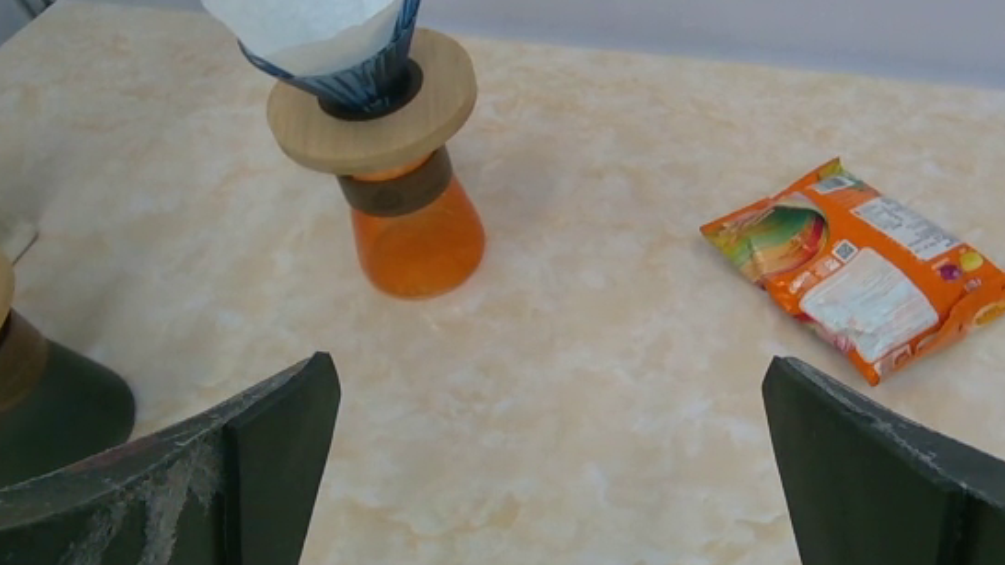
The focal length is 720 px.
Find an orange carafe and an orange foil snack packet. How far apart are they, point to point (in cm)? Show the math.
Orange carafe: at (424, 251), depth ≈ 46.6 cm
Orange foil snack packet: at (882, 282), depth ≈ 42.7 cm
Offset in the image plane ≈ 28.0 cm
Depth offset = 46.6 − 42.7 = 3.9 cm
Straight-line distance = √(offset in the image plane² + depth offset²) = √(28.0² + 3.9²) = 28.3 cm
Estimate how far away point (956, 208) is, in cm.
50.5
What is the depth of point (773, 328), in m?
0.455
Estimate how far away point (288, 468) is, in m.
0.122
